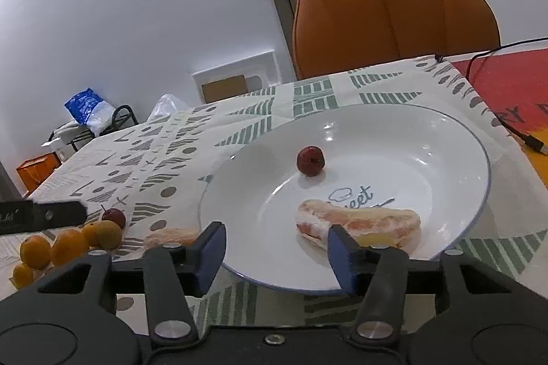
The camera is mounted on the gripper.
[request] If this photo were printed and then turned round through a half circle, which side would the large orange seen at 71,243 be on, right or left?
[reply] Right
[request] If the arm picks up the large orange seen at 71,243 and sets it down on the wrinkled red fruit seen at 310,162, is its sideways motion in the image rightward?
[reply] Yes
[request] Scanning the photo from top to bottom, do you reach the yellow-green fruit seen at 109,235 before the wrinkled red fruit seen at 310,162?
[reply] No
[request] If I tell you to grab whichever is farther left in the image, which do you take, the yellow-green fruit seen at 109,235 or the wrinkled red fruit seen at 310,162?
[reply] The yellow-green fruit
